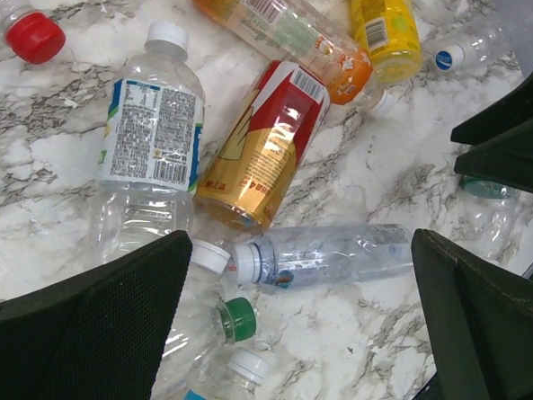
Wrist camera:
For a person standing where the camera is and facing the same way, which hand, right or left, is nearer to the red cap @ [36, 38]?
[a] left
[b] right
a
For a person standing opposite the camera and facing it, which side of the red cap @ [36, 38] is the white-capped bottle @ [142, 207] on from their point of view, left or right?
[a] right
[b] left
b
If the hand sits mid-frame, which side of it, left or right, has less room to spare because of the white-capped bottle @ [142, 207]?
[a] left
[b] right
a
If y coordinates were measured upward from the bottom edge of the photo, which of the white-capped bottle @ [142, 207] or the red cap @ [36, 38] would have the larger y?
[a] the red cap
[b] the white-capped bottle
a
